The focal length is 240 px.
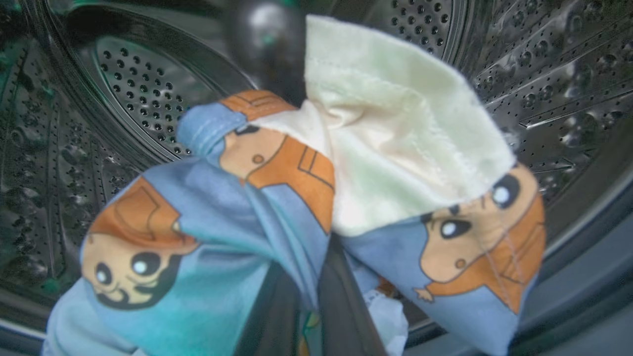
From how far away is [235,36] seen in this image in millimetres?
290

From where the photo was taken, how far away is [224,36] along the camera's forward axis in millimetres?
291

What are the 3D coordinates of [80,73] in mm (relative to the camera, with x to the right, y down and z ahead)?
(-295, -124, 294)

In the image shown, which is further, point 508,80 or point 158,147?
point 158,147

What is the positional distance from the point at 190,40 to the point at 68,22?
133mm

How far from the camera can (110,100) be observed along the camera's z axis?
320 mm

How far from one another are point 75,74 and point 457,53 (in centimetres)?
48.7

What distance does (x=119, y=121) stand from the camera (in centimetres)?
33.4

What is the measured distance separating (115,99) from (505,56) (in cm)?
48.2

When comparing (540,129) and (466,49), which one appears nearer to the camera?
(540,129)

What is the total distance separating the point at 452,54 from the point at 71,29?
46.4 cm

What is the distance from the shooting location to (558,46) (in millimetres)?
207

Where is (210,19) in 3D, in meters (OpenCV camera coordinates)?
(-0.122, -0.178, 0.280)

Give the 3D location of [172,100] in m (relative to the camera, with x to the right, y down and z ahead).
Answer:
(-0.196, -0.099, 0.332)

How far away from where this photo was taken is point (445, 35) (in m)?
0.308

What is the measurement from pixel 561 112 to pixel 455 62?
0.152 meters

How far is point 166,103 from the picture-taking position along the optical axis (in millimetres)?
334

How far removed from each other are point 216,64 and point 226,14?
0.060m

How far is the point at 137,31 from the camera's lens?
0.281 meters

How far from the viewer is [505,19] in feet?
0.836

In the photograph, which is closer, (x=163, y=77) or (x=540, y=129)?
(x=540, y=129)
